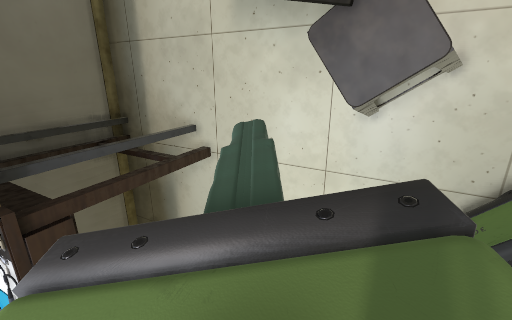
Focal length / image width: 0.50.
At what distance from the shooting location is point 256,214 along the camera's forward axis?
0.073 meters

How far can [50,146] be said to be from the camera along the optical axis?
1.203 meters

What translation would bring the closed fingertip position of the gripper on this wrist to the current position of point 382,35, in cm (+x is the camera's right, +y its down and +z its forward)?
(21.0, -18.7, 25.0)

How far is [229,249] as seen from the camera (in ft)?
0.209

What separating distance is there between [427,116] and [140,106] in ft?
4.147

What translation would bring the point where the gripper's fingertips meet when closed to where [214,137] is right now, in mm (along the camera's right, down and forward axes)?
(-185, -85, 1014)

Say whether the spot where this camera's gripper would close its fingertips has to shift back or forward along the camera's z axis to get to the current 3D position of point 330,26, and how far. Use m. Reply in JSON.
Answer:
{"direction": "forward", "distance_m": 0.283}

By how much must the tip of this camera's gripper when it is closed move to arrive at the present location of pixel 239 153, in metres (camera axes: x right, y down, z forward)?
(-0.006, 0.013, -0.050)

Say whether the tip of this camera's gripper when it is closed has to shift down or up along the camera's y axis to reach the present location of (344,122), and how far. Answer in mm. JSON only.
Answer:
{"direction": "up", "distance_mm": 112}

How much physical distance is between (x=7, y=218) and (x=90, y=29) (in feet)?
3.453

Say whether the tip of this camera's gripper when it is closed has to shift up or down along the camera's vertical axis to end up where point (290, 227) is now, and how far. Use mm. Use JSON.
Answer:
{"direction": "down", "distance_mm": 33}

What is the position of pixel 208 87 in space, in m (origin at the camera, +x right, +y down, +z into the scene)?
(-0.204, -0.311, 1.141)

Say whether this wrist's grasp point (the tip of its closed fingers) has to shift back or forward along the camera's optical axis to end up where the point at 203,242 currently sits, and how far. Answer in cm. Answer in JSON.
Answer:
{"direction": "back", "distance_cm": 11.7}

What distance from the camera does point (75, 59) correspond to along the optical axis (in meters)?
1.242

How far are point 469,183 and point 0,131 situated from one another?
166.6 centimetres

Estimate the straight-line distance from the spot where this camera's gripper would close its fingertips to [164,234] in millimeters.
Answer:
120

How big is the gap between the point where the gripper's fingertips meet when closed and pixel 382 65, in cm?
36.7

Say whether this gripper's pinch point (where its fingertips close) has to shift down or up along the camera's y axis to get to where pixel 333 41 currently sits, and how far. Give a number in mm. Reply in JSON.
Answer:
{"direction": "up", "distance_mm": 194}

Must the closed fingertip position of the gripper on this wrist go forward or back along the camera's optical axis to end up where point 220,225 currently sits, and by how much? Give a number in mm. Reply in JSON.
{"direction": "back", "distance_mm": 113}

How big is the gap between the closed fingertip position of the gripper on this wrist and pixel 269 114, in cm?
86.9
